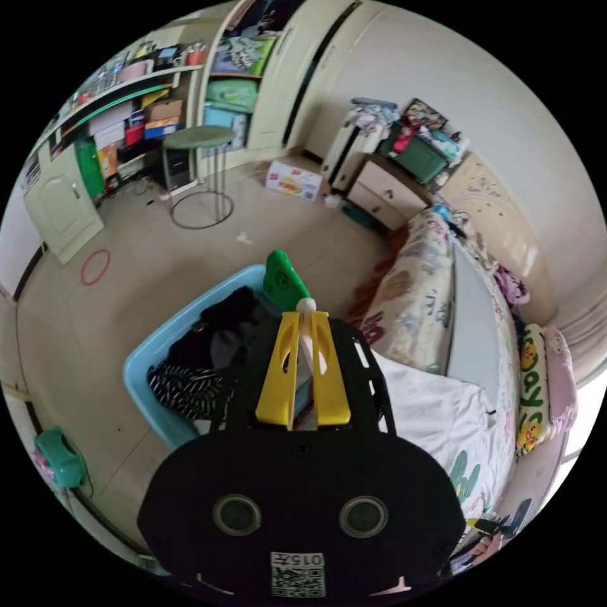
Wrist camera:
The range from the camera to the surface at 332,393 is 69 millimeters.
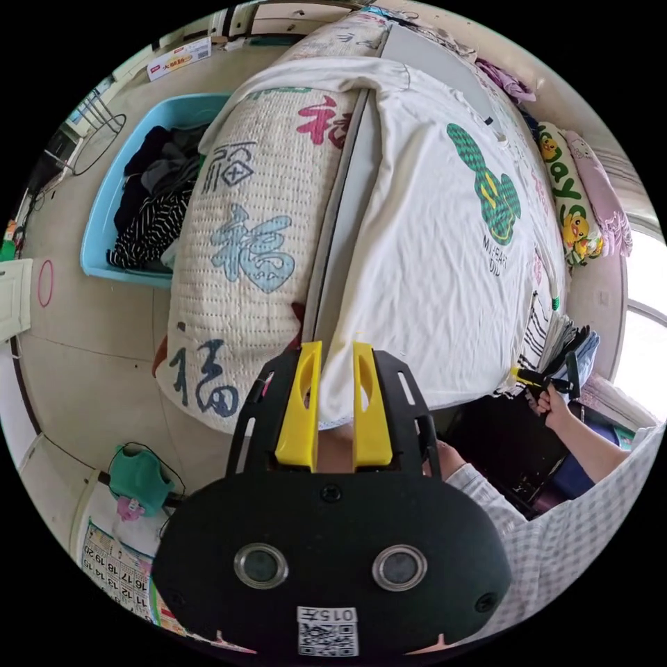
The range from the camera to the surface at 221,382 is 161 millimeters.
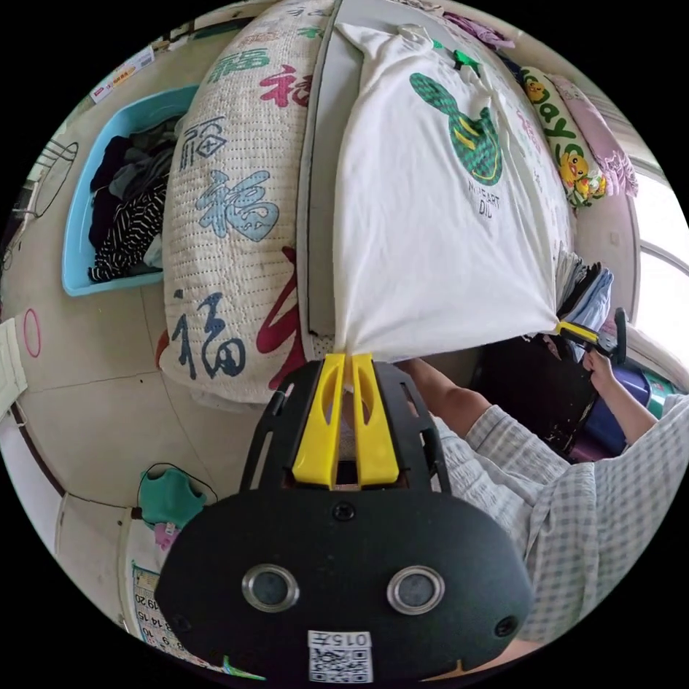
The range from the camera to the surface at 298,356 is 204 millimeters.
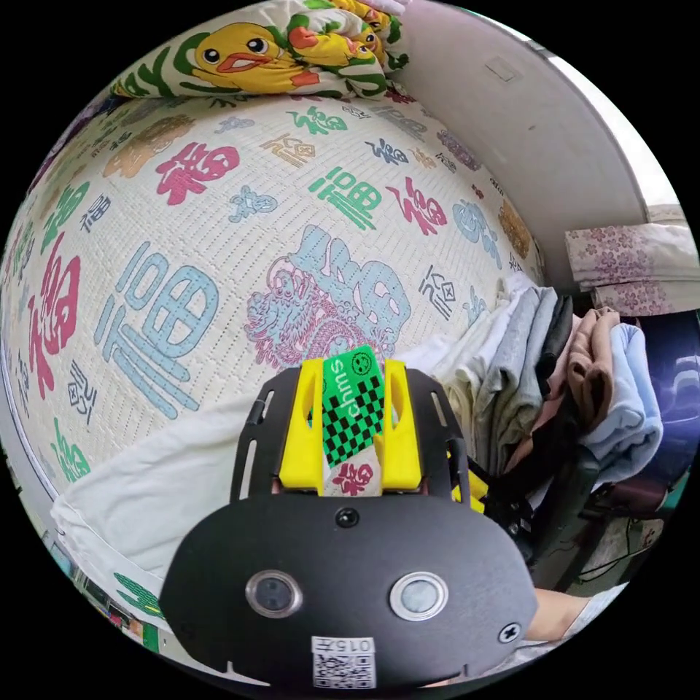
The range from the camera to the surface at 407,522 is 43 millimeters.
